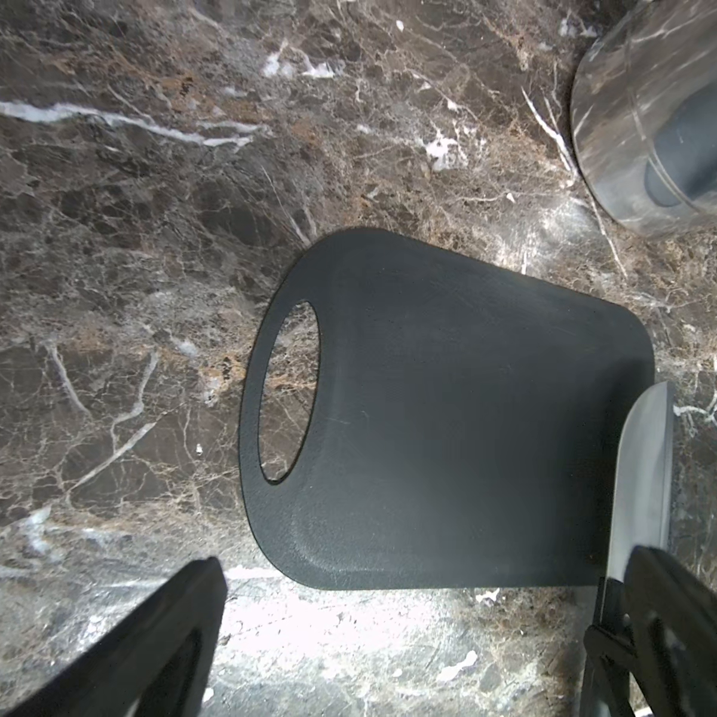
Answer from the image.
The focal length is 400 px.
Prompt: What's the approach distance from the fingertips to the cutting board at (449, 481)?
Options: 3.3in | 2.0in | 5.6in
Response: 5.6in

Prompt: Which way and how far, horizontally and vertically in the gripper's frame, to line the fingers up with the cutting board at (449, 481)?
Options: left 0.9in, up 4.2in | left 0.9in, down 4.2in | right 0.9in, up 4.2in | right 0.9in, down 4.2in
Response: right 0.9in, down 4.2in

